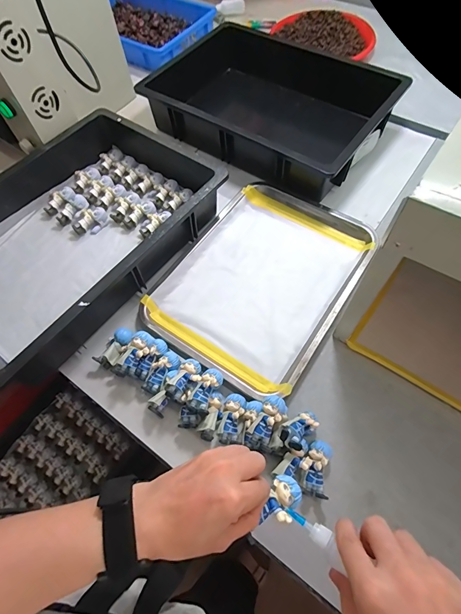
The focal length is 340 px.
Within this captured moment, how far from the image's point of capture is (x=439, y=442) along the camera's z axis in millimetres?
424

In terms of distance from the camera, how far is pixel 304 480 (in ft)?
1.303

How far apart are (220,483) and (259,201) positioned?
0.502 m

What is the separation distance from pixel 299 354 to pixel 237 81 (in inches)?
26.19

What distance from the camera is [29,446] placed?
35.06 inches

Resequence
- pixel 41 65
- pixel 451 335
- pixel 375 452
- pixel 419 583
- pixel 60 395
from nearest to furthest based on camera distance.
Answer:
pixel 419 583, pixel 375 452, pixel 451 335, pixel 41 65, pixel 60 395

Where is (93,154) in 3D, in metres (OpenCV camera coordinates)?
(-0.267, -0.297, 0.655)

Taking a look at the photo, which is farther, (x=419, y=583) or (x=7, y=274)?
(x=7, y=274)

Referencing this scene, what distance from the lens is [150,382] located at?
1.518 ft

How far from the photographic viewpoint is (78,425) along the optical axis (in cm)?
91.3

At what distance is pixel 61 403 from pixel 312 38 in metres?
1.165

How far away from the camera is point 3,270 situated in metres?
0.585

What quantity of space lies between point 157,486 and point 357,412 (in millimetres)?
291

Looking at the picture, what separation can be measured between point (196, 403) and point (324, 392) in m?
0.177

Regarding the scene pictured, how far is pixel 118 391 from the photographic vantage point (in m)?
0.479

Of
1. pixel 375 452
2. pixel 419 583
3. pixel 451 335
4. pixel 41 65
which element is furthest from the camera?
pixel 41 65

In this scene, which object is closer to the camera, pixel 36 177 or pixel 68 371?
pixel 68 371

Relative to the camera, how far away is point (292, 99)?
77.3 centimetres

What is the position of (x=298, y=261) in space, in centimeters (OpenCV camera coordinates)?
(11.5, -7.7, 56.9)

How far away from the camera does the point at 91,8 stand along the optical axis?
0.635m

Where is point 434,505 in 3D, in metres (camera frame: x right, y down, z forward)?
(0.239, 0.233, 0.393)

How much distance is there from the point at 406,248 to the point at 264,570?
1.010m

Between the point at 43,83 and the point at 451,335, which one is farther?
the point at 43,83
